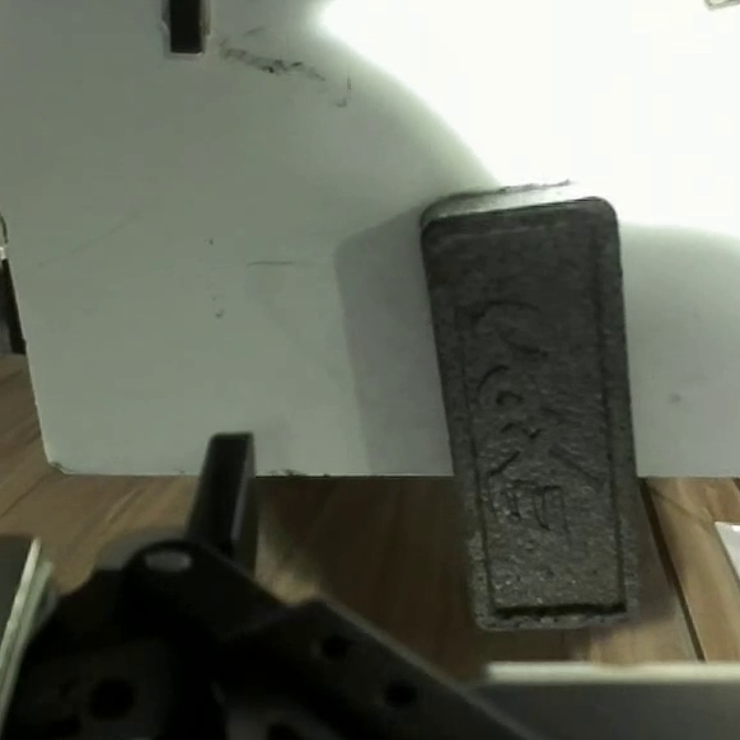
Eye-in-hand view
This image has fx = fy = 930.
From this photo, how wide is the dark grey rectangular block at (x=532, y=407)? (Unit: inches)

I'd say 1.9in.

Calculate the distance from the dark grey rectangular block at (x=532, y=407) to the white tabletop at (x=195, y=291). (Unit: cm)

My estimate is 11.0cm.

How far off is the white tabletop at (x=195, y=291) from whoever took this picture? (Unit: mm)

Its depth is about 291mm.

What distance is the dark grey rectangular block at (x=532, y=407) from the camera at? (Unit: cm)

About 25.5cm from the camera.

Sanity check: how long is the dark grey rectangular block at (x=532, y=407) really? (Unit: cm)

It's 12.9cm long.

